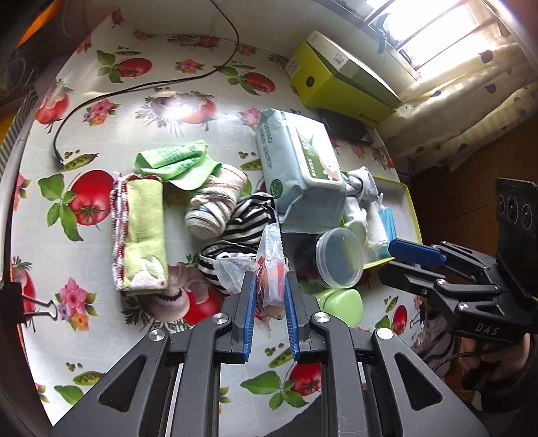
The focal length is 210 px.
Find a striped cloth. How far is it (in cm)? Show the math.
Location: (255, 211)
Opposite edges: (208, 279), (272, 196)
Span in the image = sqrt((272 - 208)^2 + (279 - 196)^2) = 105 px
True span: about 11.8 cm
Distance = focal length * true span / span in the image = 210 * 11.8 / 105 = 23.6 cm
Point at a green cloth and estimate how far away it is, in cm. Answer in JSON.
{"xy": [185, 166], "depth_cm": 21.4}
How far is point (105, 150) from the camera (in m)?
0.186
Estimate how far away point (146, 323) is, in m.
0.168
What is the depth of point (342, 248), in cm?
23.0
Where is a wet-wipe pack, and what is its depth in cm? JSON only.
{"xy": [303, 178], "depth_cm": 22.1}
